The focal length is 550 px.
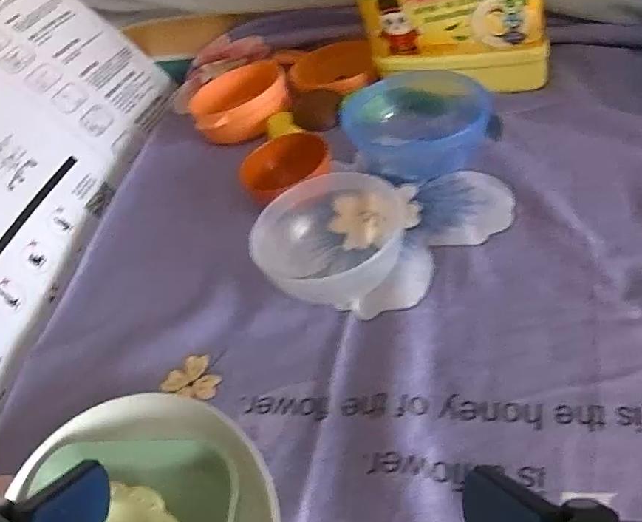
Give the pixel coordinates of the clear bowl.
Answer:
[327, 237]

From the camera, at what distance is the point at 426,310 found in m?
0.301

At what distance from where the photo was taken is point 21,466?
28.1cm

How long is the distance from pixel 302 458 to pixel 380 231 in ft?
0.467

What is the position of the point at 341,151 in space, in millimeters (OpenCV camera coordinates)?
(17, -87, 431)

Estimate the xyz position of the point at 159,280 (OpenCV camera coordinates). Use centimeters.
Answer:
(-11.8, 1.3, 38.9)

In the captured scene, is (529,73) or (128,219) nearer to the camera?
(529,73)

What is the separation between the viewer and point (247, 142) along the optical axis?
19.01 inches

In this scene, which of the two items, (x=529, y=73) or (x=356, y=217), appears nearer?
(x=356, y=217)

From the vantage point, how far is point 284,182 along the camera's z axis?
400 mm

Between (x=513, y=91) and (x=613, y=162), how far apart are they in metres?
0.120

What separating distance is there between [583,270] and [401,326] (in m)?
0.111

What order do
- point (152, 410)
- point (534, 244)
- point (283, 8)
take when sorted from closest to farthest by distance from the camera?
point (152, 410) < point (534, 244) < point (283, 8)

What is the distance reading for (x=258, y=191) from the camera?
36.8cm

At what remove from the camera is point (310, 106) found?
0.464 meters

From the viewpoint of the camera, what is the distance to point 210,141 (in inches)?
19.76

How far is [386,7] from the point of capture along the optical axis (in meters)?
0.404

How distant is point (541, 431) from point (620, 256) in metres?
0.123
